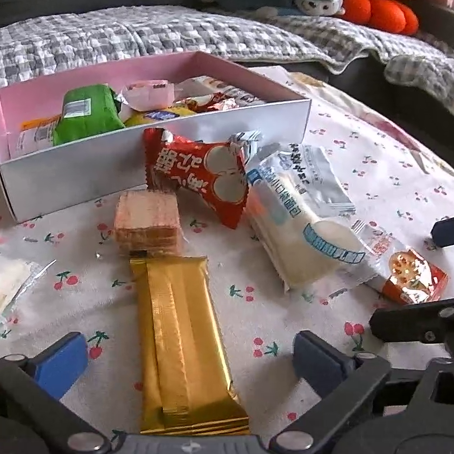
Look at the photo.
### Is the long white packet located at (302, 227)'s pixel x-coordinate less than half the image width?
no

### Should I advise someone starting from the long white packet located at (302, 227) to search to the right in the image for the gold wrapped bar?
no

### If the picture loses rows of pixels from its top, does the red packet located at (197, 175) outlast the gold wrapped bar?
no

